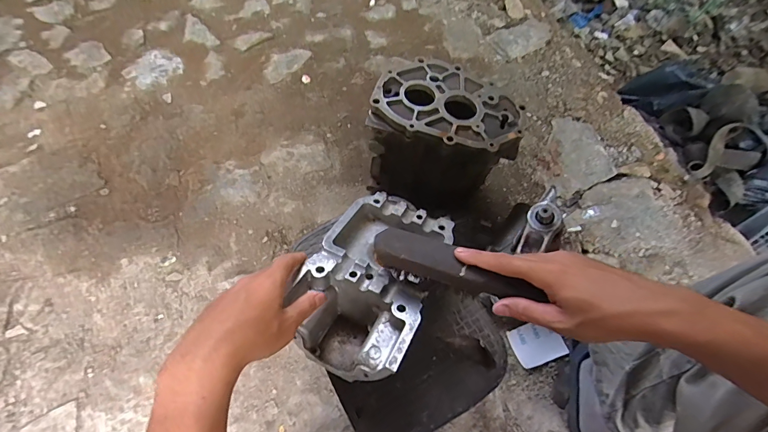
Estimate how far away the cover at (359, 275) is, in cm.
44.4
